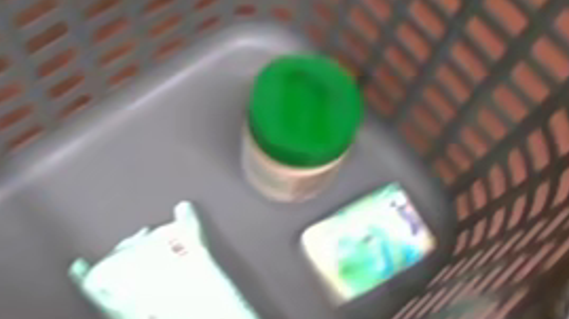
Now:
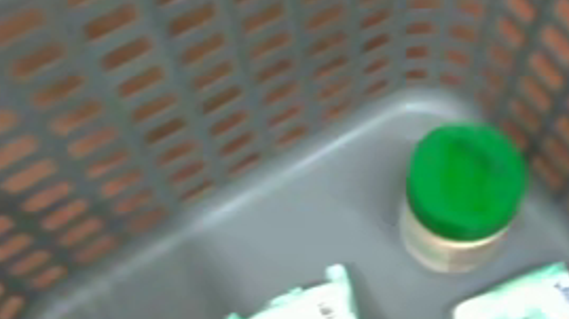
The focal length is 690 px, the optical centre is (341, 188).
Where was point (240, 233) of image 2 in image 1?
[76, 179]
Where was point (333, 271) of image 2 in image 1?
[180, 209]
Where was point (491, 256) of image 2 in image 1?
[332, 182]
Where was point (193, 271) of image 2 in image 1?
[29, 222]
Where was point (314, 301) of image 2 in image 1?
[164, 239]
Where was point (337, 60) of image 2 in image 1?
out of view
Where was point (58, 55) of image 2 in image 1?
out of view
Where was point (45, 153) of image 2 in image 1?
out of view
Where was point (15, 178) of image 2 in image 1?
out of view
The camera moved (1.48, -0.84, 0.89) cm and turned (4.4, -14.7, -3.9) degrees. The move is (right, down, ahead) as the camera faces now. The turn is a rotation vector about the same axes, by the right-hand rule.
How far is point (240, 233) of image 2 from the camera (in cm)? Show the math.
Match in image 1: (76, 179)
Lens distortion: small
With the camera's turn undone = (76, 179) rotated by (-4.4, 14.7, 3.9) degrees = (264, 220)
Shift in x = 264 - 240 = 24 px
Pixels from centre = 264 - 341 = -77 px
Depth = (focal length * move right - pixels from centre * move ahead) / shift = (690 * 1.48 - (-77) * 0.89) / 24 = (1021.2 - (-68.53)) / 24 = 1089.73 / 24 = 45.4 cm
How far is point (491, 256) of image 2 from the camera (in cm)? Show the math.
Match in image 1: (332, 182)
Lens distortion: small
With the camera's turn undone = (332, 182) rotated by (-4.4, 14.7, 3.9) degrees = (511, 242)
Shift in x = 511 - 491 = 20 px
Pixels from centre = 511 - 341 = 170 px
Depth = (focal length * move right - pixels from centre * move ahead) / shift = (690 * 1.48 - 170 * 0.89) / 20 = (1021.2 - 151.3) / 20 = 869.9 / 20 = 43.5 cm
